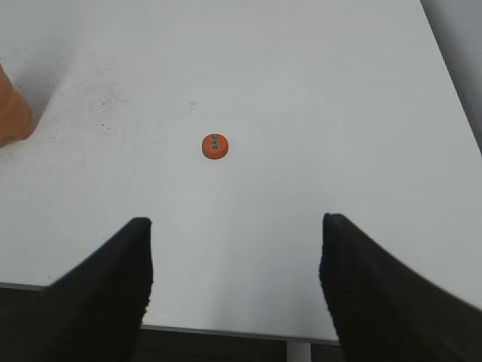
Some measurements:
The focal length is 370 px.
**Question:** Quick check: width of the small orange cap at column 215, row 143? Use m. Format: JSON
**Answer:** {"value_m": 0.028}

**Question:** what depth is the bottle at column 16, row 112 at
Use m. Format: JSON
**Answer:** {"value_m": 0.399}

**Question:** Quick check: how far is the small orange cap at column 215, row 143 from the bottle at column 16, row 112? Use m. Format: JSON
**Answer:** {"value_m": 0.215}

